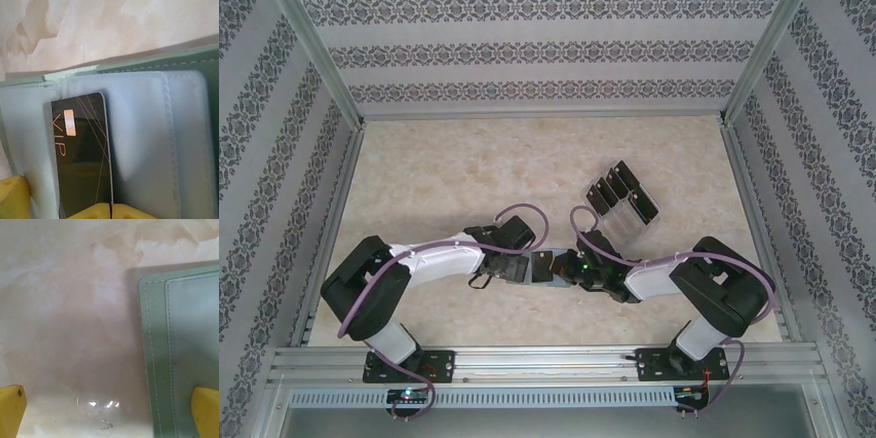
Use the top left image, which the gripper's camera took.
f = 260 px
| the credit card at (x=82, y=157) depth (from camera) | 11 cm |
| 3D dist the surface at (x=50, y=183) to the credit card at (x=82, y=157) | 4 cm |
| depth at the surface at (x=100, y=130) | 10 cm |
